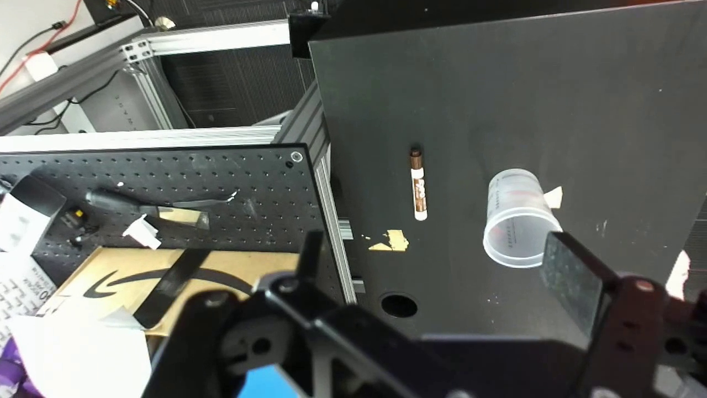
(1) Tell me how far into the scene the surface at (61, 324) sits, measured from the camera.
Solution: 563 mm
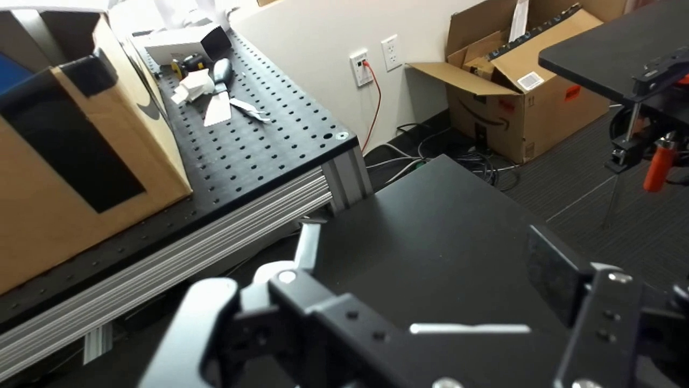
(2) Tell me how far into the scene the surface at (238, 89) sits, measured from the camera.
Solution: 596 mm
